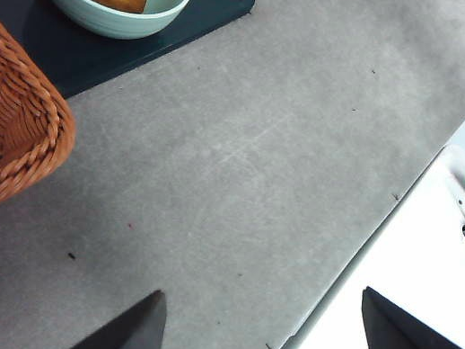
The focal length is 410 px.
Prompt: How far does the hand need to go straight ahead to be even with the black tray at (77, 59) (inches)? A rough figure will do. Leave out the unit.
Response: 9

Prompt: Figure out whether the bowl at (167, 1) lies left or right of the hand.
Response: left

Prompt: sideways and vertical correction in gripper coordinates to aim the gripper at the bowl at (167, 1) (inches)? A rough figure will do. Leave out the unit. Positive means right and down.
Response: [-3, -4]

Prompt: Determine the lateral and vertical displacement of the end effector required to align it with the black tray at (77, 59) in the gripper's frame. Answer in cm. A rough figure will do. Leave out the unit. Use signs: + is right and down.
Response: [-15, -6]

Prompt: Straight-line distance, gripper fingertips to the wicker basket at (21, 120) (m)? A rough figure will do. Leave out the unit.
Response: 0.21

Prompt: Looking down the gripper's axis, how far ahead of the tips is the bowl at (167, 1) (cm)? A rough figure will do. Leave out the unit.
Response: 27

